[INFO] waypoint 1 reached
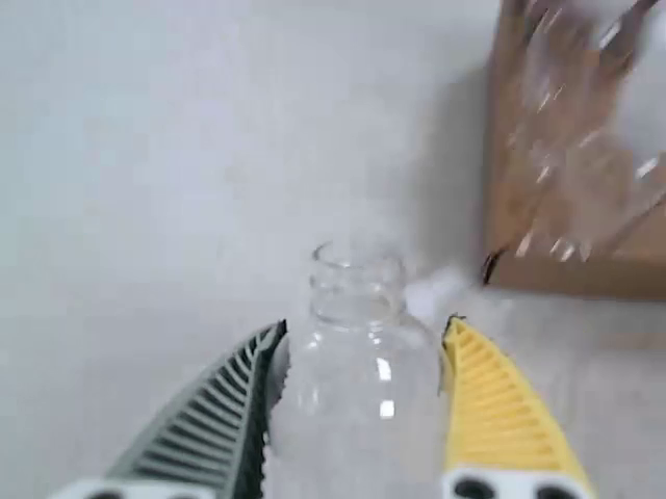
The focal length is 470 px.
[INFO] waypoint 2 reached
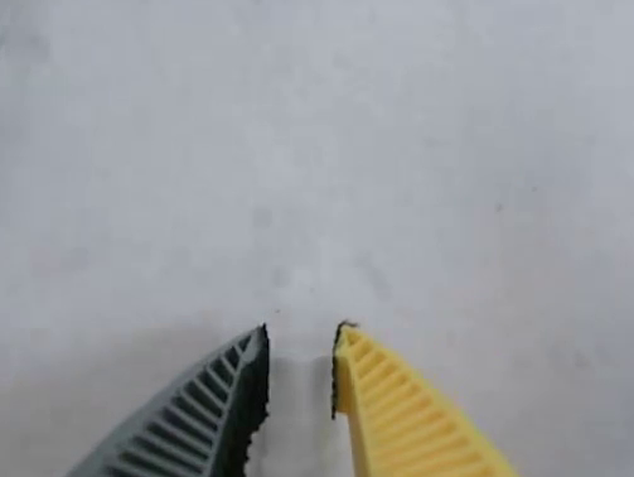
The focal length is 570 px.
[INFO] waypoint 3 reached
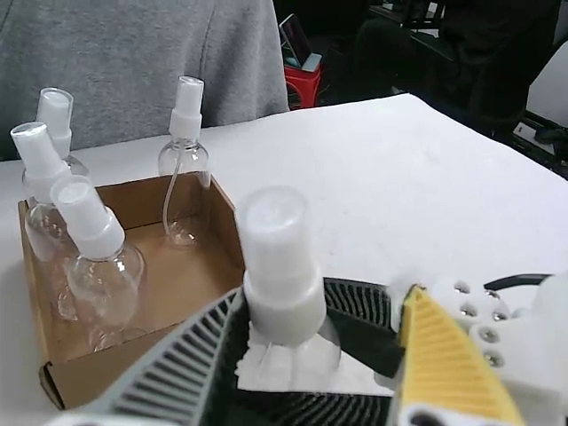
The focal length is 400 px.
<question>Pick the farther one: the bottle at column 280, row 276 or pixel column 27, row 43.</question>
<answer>Pixel column 27, row 43.</answer>
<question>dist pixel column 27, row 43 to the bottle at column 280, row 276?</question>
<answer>419 millimetres.</answer>
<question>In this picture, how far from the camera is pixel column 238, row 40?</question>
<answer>525 millimetres.</answer>
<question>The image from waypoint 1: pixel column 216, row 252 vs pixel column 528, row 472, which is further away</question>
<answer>Pixel column 216, row 252.</answer>
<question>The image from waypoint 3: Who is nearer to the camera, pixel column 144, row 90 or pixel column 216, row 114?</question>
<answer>Pixel column 144, row 90.</answer>
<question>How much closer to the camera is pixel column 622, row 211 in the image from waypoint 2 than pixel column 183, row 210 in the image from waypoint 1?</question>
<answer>111 millimetres.</answer>
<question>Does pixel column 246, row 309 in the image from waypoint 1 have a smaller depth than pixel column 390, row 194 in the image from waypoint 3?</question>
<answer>Yes.</answer>
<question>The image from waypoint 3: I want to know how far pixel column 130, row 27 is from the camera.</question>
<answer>432 millimetres.</answer>
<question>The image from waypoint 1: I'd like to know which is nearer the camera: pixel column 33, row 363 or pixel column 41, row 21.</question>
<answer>Pixel column 33, row 363.</answer>
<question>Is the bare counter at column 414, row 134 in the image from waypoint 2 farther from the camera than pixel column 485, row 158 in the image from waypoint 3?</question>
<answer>No.</answer>
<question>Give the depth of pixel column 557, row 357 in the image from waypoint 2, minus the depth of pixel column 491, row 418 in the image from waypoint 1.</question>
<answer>75 millimetres.</answer>
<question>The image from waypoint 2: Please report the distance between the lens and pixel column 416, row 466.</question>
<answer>92 millimetres.</answer>
